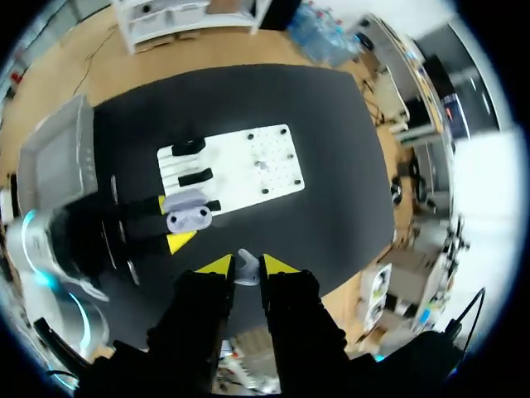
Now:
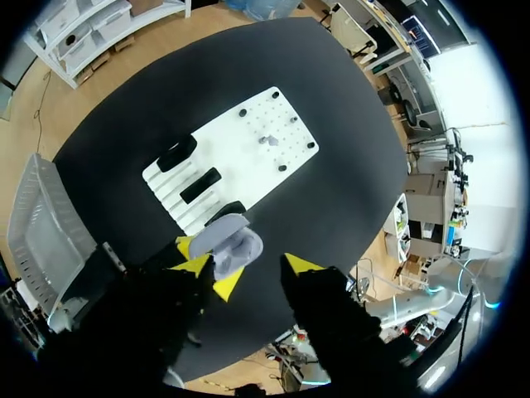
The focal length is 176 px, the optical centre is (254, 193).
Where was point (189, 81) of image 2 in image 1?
[221, 96]
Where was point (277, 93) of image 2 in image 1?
[285, 130]
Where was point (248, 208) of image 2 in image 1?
[224, 210]
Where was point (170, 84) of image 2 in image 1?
[205, 93]
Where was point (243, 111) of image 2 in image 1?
[251, 135]
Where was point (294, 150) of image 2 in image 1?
[281, 181]
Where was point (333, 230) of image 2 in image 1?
[293, 263]
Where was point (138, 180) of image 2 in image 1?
[152, 154]
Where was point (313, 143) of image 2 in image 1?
[300, 181]
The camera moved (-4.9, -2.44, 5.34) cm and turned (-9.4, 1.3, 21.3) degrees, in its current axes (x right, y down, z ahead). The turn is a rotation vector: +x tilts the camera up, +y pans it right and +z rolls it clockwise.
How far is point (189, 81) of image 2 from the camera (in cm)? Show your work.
Match in image 1: (221, 96)
Lens distortion: too large to triangulate
Depth ≈ 25.9 cm
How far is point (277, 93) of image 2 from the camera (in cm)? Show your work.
Match in image 1: (285, 130)
Lens distortion: too large to triangulate
Depth ≈ 29.2 cm
